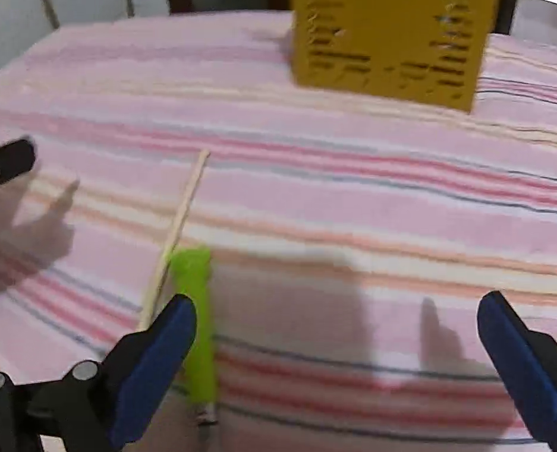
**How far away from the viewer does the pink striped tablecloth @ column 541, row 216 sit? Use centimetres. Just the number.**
17.1

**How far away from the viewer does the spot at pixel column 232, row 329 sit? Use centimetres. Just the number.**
15.5

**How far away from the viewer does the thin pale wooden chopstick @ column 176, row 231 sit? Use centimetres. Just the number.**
19.4

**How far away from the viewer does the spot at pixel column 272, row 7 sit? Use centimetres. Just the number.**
147.1

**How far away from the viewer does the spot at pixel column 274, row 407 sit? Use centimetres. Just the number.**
13.0

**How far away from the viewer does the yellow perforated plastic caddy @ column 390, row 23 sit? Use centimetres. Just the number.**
22.7

